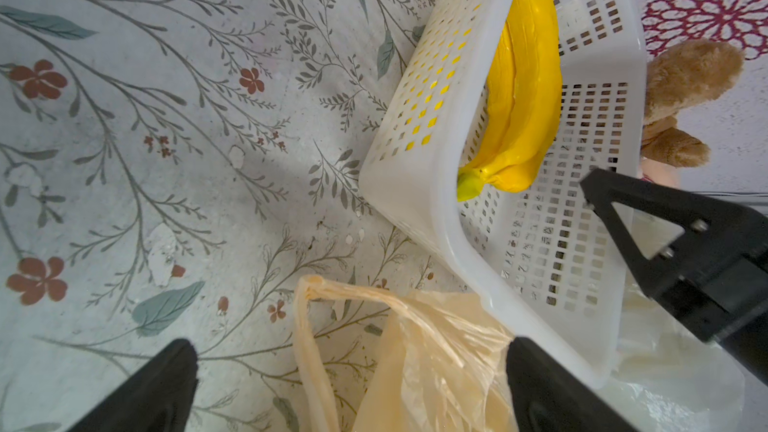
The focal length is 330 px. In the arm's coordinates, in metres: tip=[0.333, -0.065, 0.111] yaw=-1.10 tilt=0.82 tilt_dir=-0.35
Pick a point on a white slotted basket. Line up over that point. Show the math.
White slotted basket: pixel (421, 124)
Going straight down, the gripper lands at: (240, 279)
Error right in the image ≈ 0.069 m
Error up in the image ≈ 0.076 m
Image right, in the arm's axes = (cos(yaw), sin(yaw)) = (cos(-1.10), sin(-1.10)) = (0.454, -0.891)
Image up, in the arm's axes = (-sin(yaw), cos(yaw)) = (0.891, 0.454)
Move = error right × image right + error up × image up = 0.069 × (0.454, -0.891) + 0.076 × (0.891, 0.454) = (0.099, -0.027) m
Target = tip + move = (0.333, -0.065) + (0.099, -0.027) = (0.432, -0.092) m
Distance to move = √(0.099² + (-0.027)²) = 0.103 m
Already lined up (within 0.02 m)? 0.103 ≥ 0.02, so no
